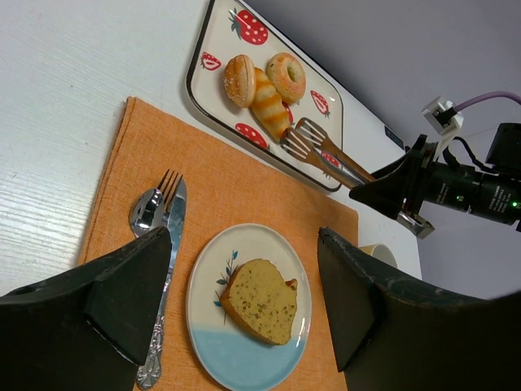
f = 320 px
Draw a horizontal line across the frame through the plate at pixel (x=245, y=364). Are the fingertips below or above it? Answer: Above.
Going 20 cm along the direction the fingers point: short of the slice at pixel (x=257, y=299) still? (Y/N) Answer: N.
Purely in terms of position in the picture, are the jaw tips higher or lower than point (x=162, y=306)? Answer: Higher.
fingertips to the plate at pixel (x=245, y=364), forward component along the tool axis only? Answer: Approx. 0.6 cm.
